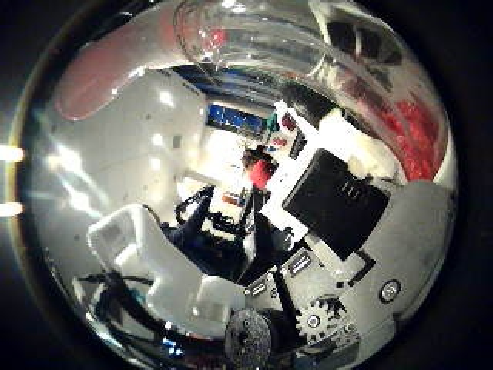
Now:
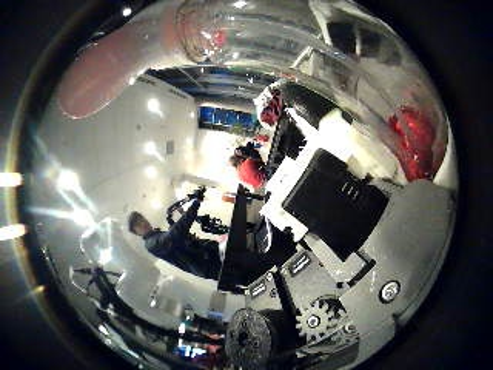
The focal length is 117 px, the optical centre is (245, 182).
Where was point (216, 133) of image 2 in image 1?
[223, 132]
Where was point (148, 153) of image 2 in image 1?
[155, 144]
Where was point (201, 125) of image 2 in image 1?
[208, 123]
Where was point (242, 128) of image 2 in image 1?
[250, 130]
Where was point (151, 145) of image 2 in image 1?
[159, 137]
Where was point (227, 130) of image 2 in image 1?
[234, 130]
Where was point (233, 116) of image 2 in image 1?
[241, 117]
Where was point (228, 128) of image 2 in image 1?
[236, 129]
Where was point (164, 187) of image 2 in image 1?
[166, 180]
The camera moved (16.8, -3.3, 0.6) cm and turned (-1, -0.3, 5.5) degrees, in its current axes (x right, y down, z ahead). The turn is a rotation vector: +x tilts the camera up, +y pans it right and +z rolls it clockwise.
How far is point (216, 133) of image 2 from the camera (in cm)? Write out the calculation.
In image 1: (223, 132)
Lens distortion: small
Corrected for the turn = (223, 132) rotated by (1, 0.3, -5.5) degrees = (219, 132)
Parallax in x = 219 - 216 = 3 px, too small to triangulate
Depth: about 628.3 cm
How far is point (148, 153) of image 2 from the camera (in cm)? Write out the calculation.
In image 1: (155, 144)
Lens distortion: too large to triangulate
Depth: about 334.3 cm
